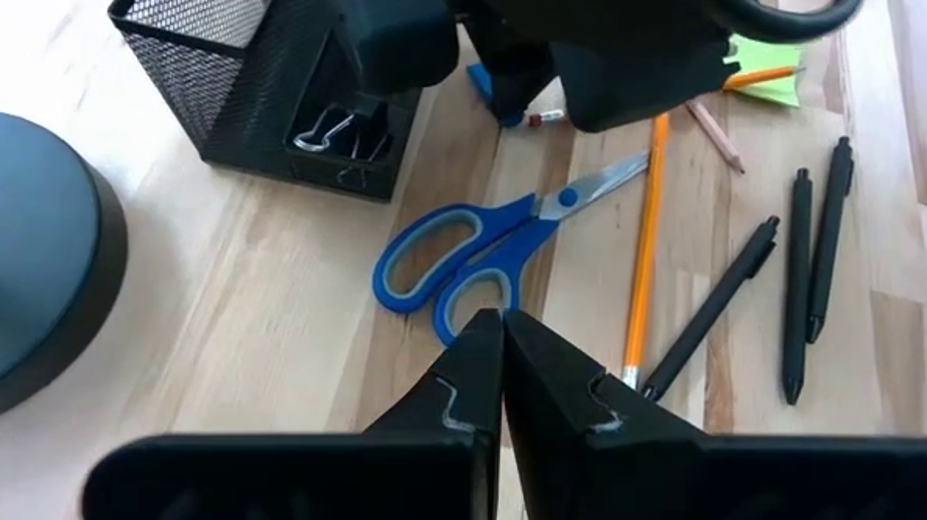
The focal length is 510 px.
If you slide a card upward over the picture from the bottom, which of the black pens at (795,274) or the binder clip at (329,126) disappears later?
the binder clip
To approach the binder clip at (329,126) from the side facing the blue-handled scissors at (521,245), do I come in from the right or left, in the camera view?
right
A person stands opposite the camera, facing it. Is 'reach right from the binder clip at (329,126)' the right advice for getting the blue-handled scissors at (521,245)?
no
